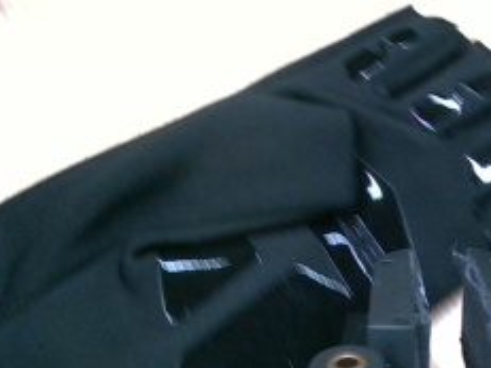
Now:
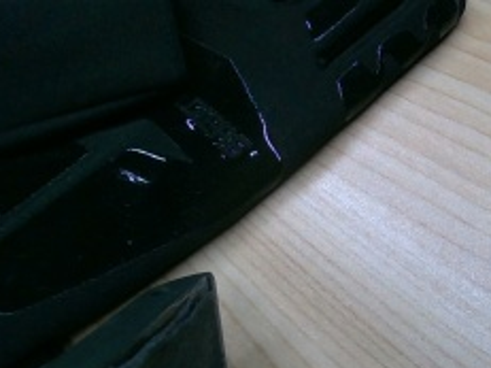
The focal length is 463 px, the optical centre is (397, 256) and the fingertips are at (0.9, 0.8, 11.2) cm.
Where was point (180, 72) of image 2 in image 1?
[350, 195]
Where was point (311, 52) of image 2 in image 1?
[468, 196]
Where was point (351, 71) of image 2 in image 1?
out of view
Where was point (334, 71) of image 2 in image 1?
[485, 219]
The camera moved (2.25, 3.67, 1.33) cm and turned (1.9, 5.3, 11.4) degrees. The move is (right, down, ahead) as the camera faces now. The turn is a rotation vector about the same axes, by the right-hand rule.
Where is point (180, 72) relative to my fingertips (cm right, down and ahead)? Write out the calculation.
Same point in image 1: (350, 195)
Lens distortion: small
With the camera's turn undone = (350, 195) rotated by (-1.9, -5.3, -11.4) degrees = (297, 225)
Parallax in y = 225 − 72 = 153 px
Pixels from centre = 225 − 256 = -31 px
Depth = (focal length × move down − pixels from centre × move ahead) / parallax = (463 × 3.67 − (-31) × 1.33) / 153 = (1699.21 − (-41.23)) / 153 = 1740.44 / 153 = 11.4 cm
Right of the camera = (x − centre x) × depth / focal length = (180 − 397) × 11.4 / 463 = -5.3 cm
Down from the camera = (y − centre y) × depth / focal length = (72 − 256) × 11.4 / 463 = -4.5 cm
Offset = (right, down, depth) − fingertips = (-5.3, -4.5, 11.4) − (0.9, 0.8, 11.2) = (-6.2, -5.3, 0.2) cm
Would the fingertips close on that exact spot? no
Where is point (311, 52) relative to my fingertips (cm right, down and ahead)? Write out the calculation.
Same point in image 1: (468, 196)
Lens distortion: small
With the camera's turn undone = (468, 196) rotated by (-1.9, -5.3, -11.4) degrees = (413, 203)
Parallax in y = 203 − 52 = 151 px
Pixels from centre = 203 − 256 = -53 px
Depth = (focal length × move down − pixels from centre × move ahead) / parallax = (463 × 3.67 − (-53) × 1.33) / 151 = (1699.21 − (-70.49)) / 151 = 1769.7 / 151 = 11.7 cm
Right of the camera = (x − centre x) × depth / focal length = (311 − 397) × 11.7 / 463 = -2.2 cm
Down from the camera = (y − centre y) × depth / focal length = (52 − 256) × 11.7 / 463 = -5.2 cm
Offset = (right, down, depth) − fingertips = (-2.2, -5.2, 11.7) − (0.9, 0.8, 11.2) = (-3.1, -6.0, 0.5) cm
Would the fingertips close on that exact spot? no
